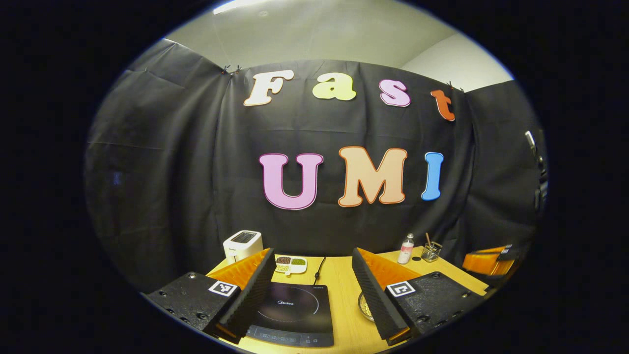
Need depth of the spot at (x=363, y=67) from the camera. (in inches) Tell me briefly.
Roughly 26.9 inches from the viewpoint.
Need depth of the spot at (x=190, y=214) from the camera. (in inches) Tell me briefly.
Roughly 23.4 inches from the viewpoint.
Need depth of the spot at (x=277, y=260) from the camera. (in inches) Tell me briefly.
Roughly 26.1 inches from the viewpoint.
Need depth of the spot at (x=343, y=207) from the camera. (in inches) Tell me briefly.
Roughly 28.8 inches from the viewpoint.
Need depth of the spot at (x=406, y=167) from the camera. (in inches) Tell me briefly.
Roughly 27.9 inches from the viewpoint.
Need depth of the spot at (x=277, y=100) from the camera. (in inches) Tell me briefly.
Roughly 28.2 inches from the viewpoint.
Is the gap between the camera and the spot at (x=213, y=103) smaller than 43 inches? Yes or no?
yes
